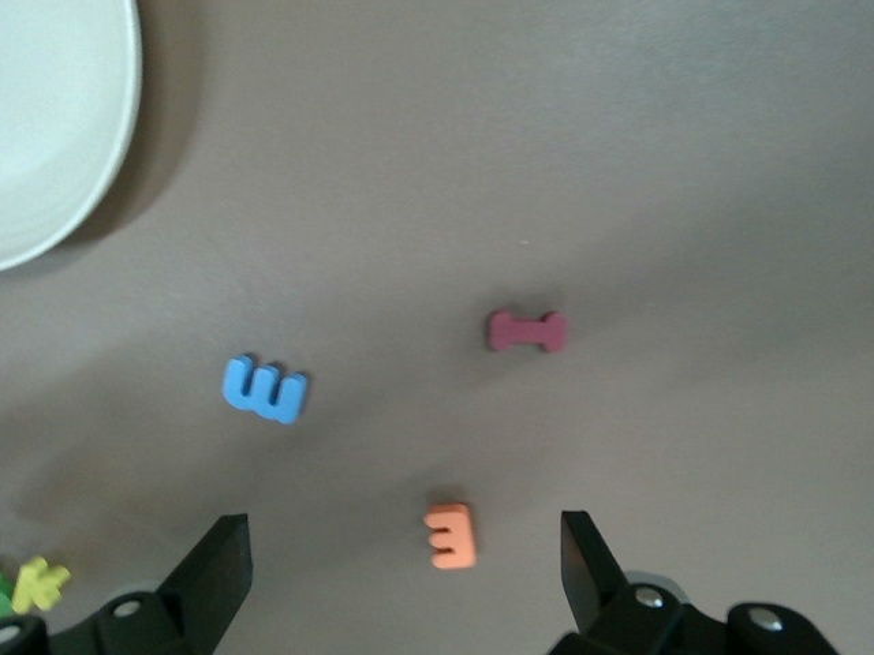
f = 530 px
**width of the orange letter seen at (451, 539)?
A: 3.2 centimeters
B: 2.1 centimeters
C: 7.3 centimeters
D: 4.8 centimeters**
B: 2.1 centimeters

